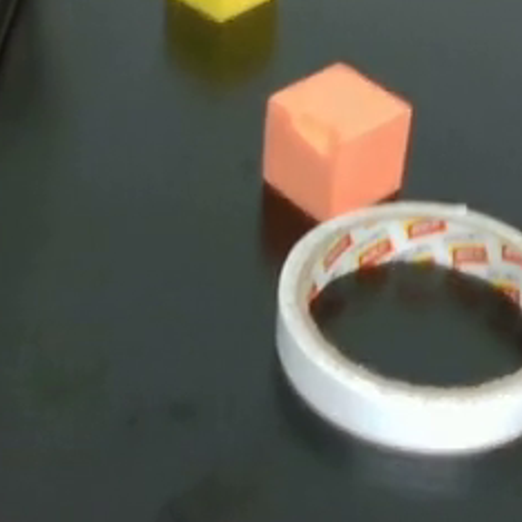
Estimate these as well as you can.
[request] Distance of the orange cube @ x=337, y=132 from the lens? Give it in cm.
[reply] 50.0 cm
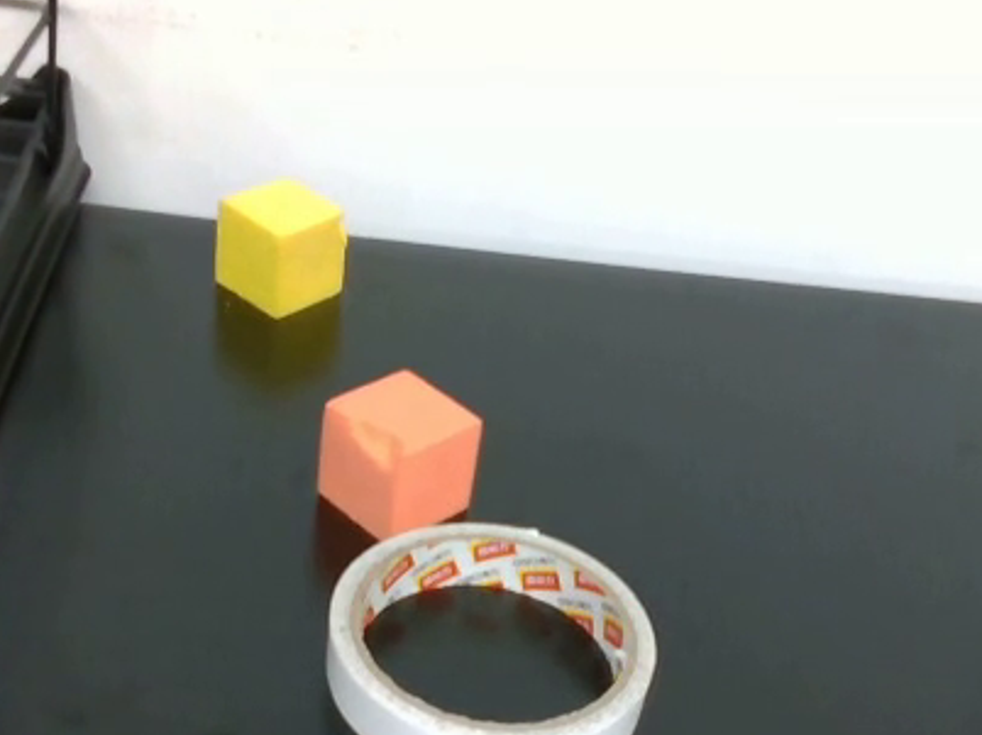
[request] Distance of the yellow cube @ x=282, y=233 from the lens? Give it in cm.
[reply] 59.5 cm
